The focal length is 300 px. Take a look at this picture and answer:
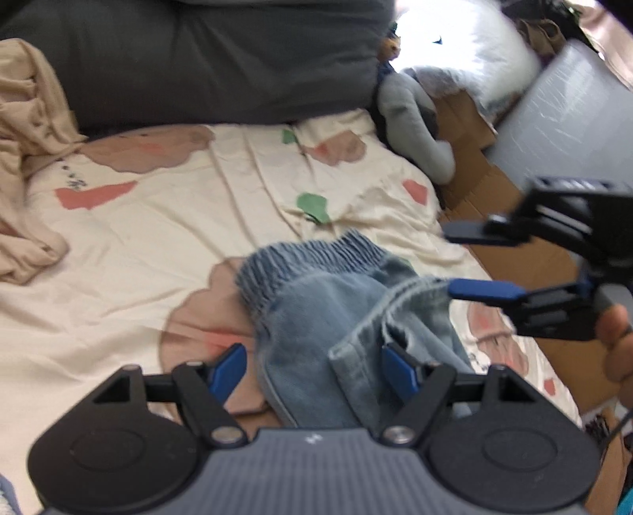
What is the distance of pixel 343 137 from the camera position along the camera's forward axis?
0.534 metres

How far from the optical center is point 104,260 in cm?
20.7

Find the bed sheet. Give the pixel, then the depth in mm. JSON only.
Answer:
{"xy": [139, 238], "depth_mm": 246}

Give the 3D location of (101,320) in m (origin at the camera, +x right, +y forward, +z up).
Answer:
(-0.155, 0.173, -0.032)

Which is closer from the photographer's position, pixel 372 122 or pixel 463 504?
pixel 463 504

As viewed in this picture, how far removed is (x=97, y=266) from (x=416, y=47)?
0.916 metres

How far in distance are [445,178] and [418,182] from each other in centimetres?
13.9

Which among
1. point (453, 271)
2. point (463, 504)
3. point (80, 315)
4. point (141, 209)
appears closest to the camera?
point (463, 504)

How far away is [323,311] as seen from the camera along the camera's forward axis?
0.209m

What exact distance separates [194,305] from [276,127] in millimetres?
417

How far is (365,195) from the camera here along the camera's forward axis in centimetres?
44.8

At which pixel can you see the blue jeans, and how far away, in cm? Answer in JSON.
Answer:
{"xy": [317, 317], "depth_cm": 20.6}

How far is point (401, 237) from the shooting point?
0.479 meters

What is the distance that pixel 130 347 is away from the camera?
0.175 meters

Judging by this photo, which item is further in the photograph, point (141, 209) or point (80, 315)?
point (141, 209)

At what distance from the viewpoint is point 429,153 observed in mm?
574

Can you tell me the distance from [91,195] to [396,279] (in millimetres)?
356

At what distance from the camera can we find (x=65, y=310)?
158 millimetres

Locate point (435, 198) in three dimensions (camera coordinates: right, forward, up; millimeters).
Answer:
(283, 610, 180)
